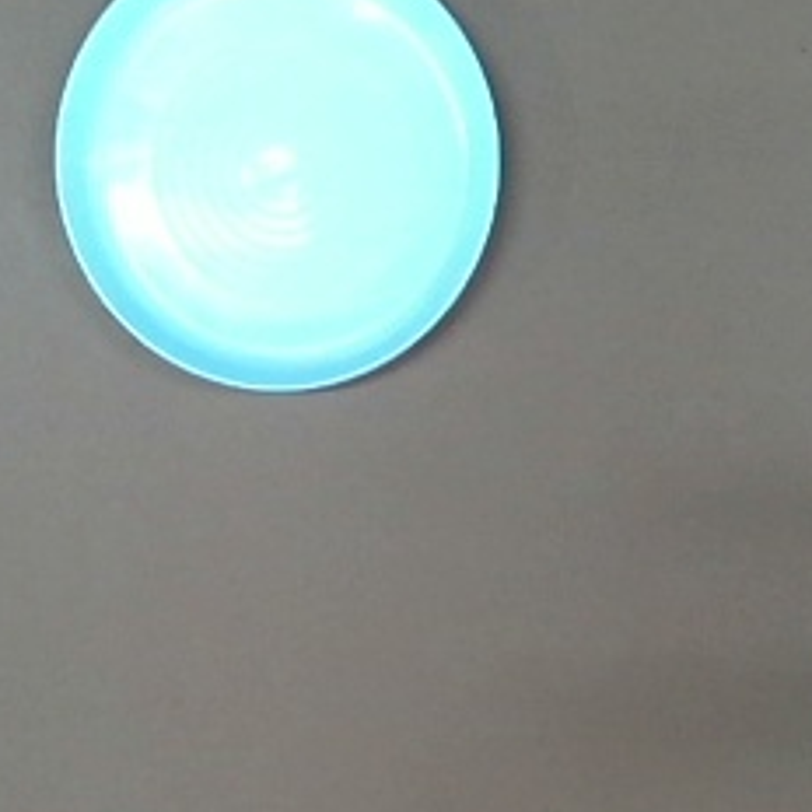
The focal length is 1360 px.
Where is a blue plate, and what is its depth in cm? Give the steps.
Position in the image: (281, 148)
Edge pixels: (57, 159), (498, 159)
Size in pixels = 498 - 57 = 441 px
Real size: about 18.4 cm
Depth = focal length * real size / size in pixels = 1360 * 18.4 / 441 = 56.7 cm
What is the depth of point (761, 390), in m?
0.59
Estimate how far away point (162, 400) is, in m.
0.60
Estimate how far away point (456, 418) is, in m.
0.59
